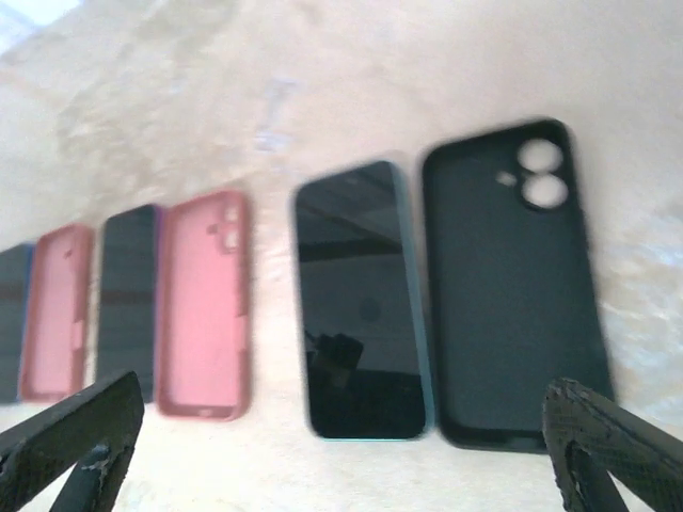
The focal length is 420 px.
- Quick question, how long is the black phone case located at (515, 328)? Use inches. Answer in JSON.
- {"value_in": 6.0}
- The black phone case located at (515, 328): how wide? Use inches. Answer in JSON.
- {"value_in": 2.8}
